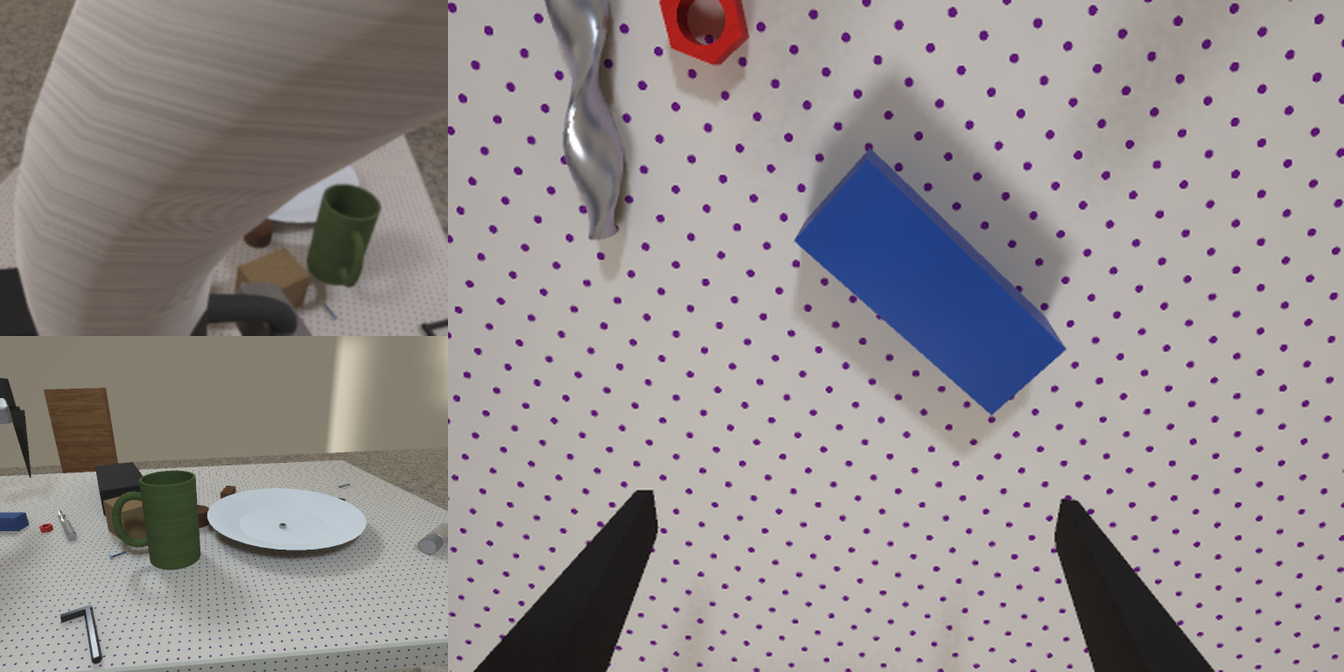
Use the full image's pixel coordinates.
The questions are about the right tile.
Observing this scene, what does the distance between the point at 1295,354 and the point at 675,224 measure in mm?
168

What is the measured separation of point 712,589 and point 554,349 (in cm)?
9.1

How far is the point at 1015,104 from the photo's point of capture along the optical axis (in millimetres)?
160

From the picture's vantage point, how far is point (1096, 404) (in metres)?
0.189

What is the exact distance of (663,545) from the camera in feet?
0.675

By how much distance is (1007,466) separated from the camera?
0.197m

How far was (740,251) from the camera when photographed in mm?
172

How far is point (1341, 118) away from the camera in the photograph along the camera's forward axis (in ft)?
0.534

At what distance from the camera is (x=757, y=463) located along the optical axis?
0.641ft

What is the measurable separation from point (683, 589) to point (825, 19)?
0.565ft

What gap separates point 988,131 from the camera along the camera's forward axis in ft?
0.534

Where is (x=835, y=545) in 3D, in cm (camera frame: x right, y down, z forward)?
(-1.9, 6.6, 20.6)

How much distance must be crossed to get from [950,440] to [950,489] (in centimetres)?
1.7

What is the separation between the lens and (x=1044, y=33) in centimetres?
15.5

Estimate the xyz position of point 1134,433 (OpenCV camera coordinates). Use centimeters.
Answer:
(6.8, 2.8, 19.3)

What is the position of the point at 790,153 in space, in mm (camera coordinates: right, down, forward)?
(-26, -44, 164)
